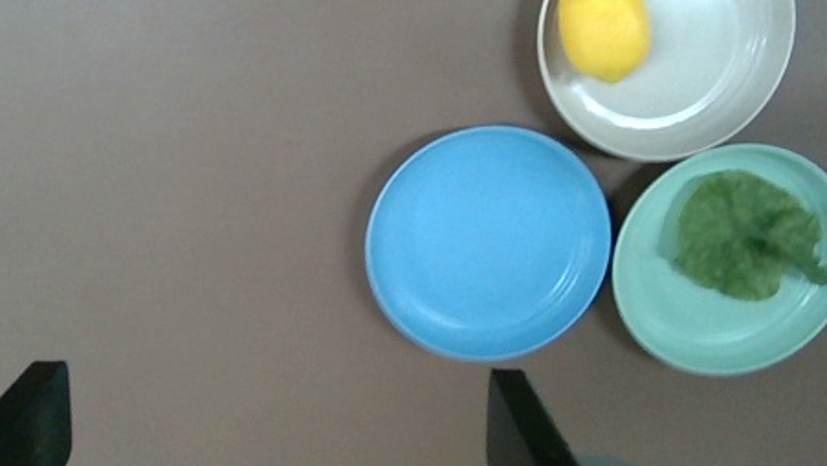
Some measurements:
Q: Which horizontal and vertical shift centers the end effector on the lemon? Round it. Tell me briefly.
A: About 8 inches right and 5 inches up.
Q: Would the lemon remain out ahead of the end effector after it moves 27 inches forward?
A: Nope
